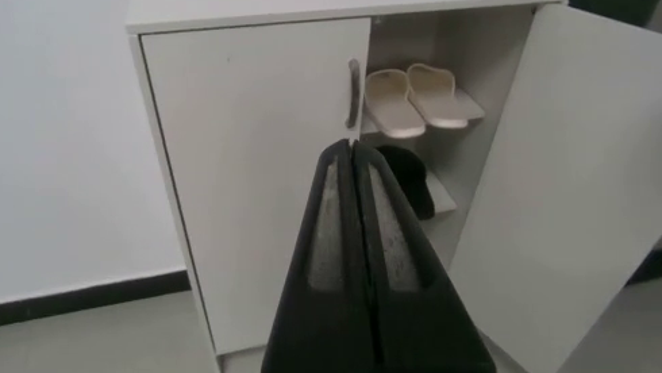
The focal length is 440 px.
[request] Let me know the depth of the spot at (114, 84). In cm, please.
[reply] 76.4
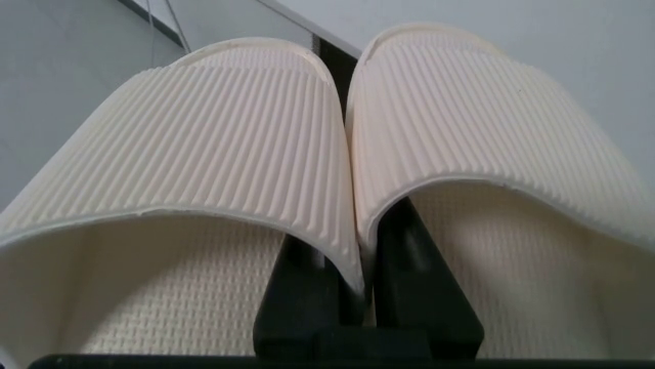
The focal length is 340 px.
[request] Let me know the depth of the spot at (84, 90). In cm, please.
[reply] 141.4
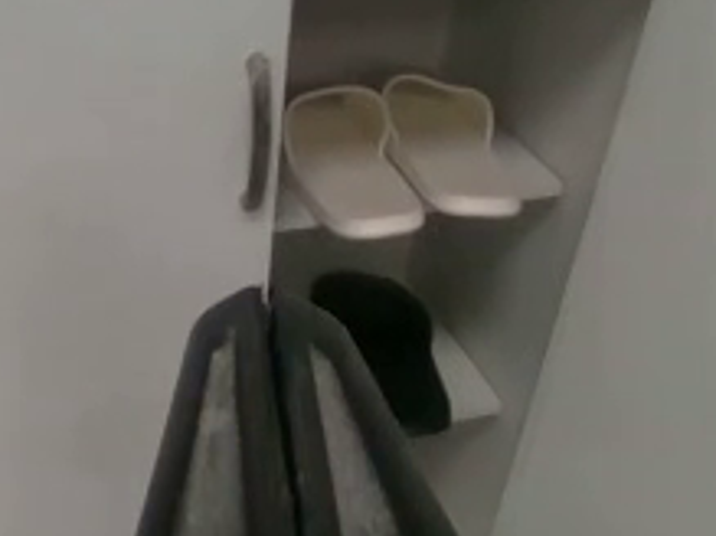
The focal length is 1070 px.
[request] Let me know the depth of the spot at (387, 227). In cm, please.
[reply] 75.0
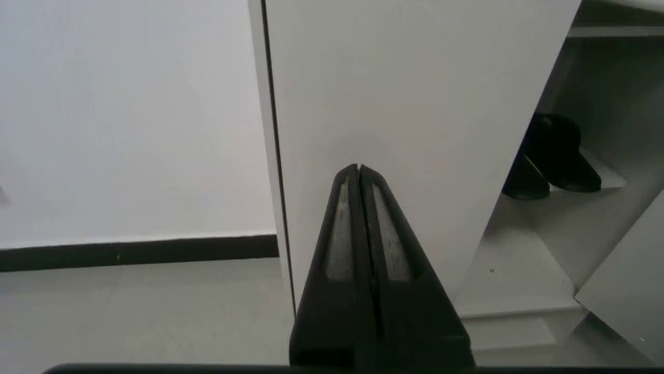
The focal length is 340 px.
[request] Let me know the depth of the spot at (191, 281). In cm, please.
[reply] 79.8
